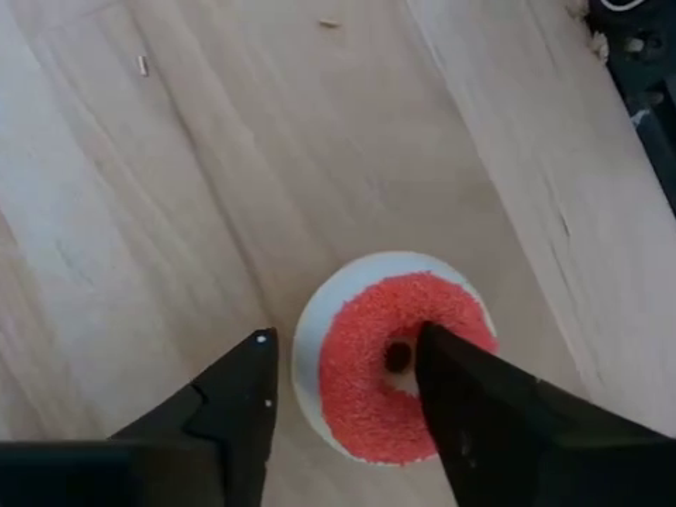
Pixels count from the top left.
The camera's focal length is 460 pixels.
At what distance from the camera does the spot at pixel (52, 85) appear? 11.3 cm
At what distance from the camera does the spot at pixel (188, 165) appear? 11.8 cm
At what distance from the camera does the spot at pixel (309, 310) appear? 10.9 cm
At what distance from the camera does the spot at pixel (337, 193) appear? 12.4 cm
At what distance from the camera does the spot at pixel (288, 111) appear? 12.2 cm
